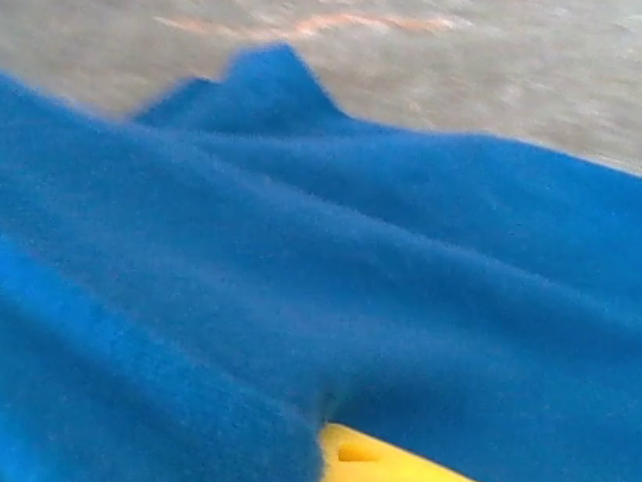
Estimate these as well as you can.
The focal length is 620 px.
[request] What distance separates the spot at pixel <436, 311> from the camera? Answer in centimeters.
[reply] 22.8 cm
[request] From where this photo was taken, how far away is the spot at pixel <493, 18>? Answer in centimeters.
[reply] 34.4 cm
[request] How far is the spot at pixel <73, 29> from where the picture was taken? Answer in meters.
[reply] 0.391 m
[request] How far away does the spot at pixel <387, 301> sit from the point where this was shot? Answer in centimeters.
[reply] 22.7 cm
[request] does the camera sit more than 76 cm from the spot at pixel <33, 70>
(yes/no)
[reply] No
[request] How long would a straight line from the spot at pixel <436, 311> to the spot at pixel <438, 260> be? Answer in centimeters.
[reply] 2.0 cm
